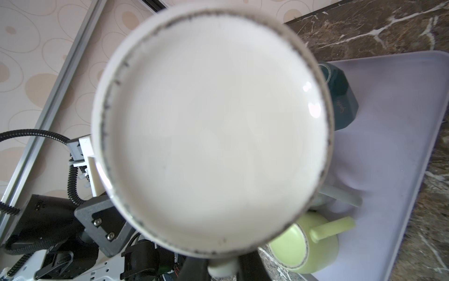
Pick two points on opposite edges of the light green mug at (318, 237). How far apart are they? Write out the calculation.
Physical size ~ 10.5 cm
Edges: (283, 267), (343, 217)
Size in the image = sqrt((343 - 283)**2 + (267 - 217)**2) = 78 px
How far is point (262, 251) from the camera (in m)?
0.330
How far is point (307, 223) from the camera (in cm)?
21.4
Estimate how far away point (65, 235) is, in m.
0.206
